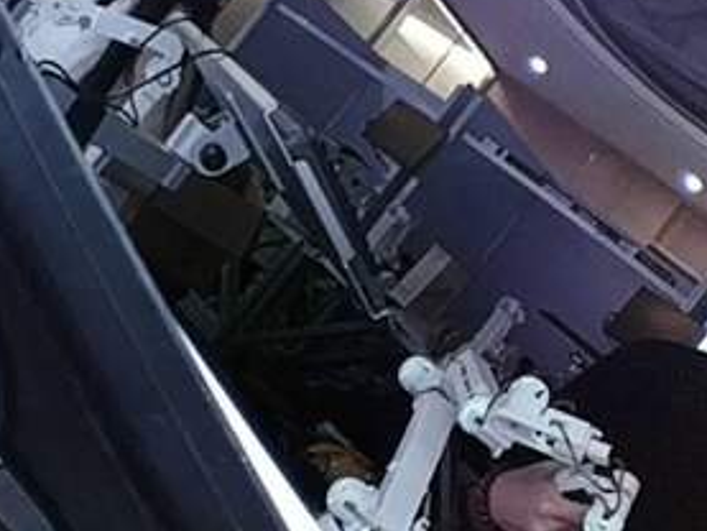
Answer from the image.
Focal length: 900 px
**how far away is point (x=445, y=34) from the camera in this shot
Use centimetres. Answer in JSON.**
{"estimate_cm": 494.3}

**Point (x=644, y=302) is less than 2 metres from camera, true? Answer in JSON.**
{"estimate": false}

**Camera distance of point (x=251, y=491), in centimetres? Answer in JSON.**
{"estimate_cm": 8.4}

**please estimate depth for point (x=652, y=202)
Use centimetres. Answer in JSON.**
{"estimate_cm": 501.1}

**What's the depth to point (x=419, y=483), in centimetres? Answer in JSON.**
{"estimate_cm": 98.5}

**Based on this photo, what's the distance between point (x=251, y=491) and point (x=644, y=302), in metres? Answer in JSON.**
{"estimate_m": 3.280}

